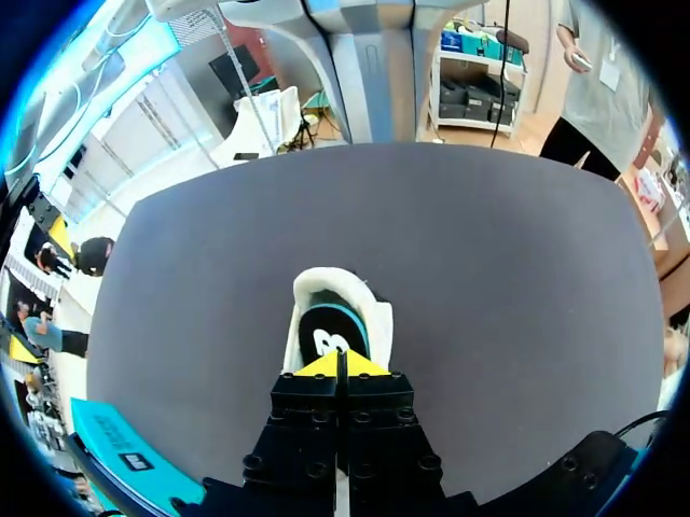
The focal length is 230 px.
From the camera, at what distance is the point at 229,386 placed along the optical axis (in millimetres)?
245

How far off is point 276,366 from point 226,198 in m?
0.34

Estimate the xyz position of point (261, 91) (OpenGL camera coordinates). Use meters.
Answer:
(-0.669, 1.417, -1.383)

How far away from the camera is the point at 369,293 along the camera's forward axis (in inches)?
6.50

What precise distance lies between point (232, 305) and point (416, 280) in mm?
253

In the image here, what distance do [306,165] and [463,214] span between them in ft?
0.95

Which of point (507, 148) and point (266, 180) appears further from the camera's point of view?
point (507, 148)

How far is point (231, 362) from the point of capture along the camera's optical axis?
260mm

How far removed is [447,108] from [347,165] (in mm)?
1581

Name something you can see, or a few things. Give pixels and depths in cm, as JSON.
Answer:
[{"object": "dark insole", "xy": [329, 336], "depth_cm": 17.2}]

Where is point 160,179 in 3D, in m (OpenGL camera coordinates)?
(-2.603, 1.203, -2.299)

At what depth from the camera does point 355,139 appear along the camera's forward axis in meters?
0.74

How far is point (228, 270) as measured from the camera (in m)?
0.33

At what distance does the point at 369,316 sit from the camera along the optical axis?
16.2 cm

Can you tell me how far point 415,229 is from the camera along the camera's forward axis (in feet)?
0.96

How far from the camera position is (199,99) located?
1101 millimetres

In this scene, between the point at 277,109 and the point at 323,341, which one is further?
the point at 277,109

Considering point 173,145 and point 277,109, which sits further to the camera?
point 173,145
